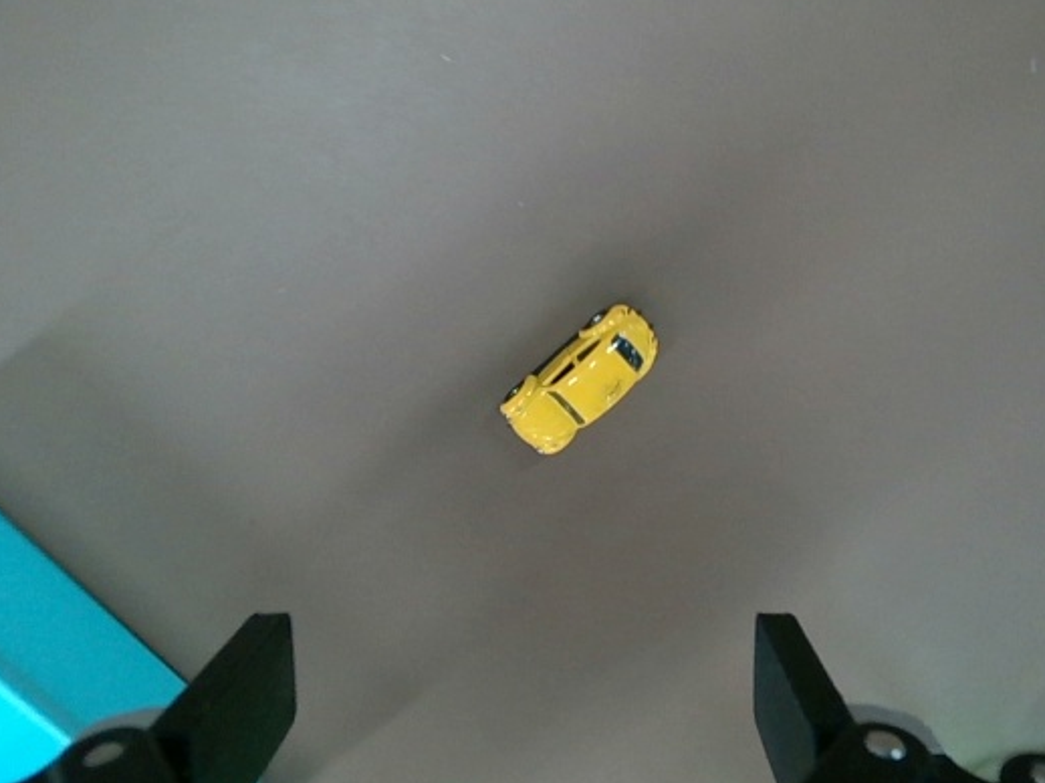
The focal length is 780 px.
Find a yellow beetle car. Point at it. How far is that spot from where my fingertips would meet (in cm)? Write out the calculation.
Where the fingertips would meet: pixel (526, 627), depth ≈ 16.4 cm
Yellow beetle car: pixel (590, 374), depth ≈ 46.6 cm
Ahead = object depth − fingertip depth = 46.6 − 16.4 = 30.2 cm
Right of the fingertips ≈ 1.9 cm
Down from the fingertips ≈ -3.7 cm
Straight-line distance = √(ahead² + right² + down²) = √(30.2² + 1.9² + (-3.7)²) = 30.5 cm
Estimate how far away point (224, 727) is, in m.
0.121
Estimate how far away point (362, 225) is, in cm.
46.0
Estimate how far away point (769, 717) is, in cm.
13.8
